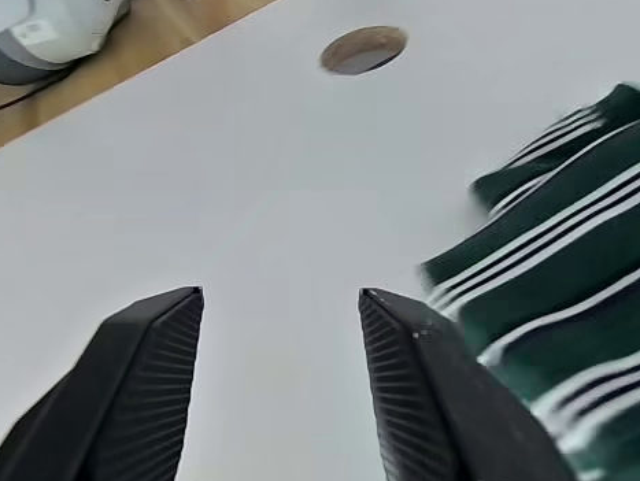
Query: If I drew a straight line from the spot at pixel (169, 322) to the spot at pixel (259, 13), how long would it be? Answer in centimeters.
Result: A string stretched from the spot at pixel (169, 322) to the spot at pixel (259, 13) would measure 33.2 cm.
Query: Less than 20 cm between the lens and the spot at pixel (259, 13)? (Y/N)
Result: N.
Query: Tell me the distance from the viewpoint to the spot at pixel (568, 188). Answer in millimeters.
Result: The estimated depth of the spot at pixel (568, 188) from the camera is 149 mm.
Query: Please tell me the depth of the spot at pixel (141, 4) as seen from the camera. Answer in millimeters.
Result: In this image, the depth of the spot at pixel (141, 4) is roughly 432 mm.
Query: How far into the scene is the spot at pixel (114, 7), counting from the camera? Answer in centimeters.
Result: The range from the camera to the spot at pixel (114, 7) is 37.5 cm.
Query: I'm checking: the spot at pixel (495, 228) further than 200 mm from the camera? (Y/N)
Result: N.
